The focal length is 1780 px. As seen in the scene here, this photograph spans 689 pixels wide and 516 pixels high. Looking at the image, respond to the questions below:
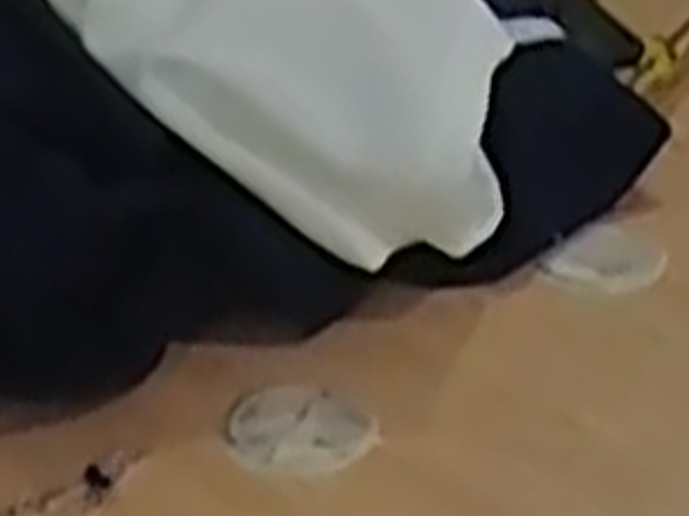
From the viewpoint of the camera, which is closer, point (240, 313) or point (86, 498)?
point (86, 498)

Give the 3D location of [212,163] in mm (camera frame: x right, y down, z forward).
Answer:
(-58, -41, 774)

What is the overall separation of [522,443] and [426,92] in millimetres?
152

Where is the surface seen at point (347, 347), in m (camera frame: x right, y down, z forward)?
(0.001, 0.040, 0.807)

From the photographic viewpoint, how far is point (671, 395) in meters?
0.77

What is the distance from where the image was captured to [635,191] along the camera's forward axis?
92.7 centimetres

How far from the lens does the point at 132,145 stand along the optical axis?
2.512 ft

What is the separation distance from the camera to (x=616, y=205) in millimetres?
907

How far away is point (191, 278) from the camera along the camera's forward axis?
788mm

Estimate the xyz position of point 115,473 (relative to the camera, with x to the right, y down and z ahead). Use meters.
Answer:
(-0.094, 0.089, 0.732)

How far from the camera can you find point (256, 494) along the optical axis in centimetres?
71.8

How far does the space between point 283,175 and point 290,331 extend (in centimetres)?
8.4

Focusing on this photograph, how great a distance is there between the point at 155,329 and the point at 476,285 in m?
0.16

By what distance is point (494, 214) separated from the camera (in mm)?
828

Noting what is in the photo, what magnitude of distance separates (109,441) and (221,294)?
3.26 inches

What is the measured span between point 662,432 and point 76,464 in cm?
24.6

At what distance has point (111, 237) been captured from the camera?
0.77m

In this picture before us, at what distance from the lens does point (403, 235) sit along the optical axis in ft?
2.60

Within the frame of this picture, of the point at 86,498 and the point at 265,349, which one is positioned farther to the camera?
the point at 265,349

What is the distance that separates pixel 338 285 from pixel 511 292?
85mm
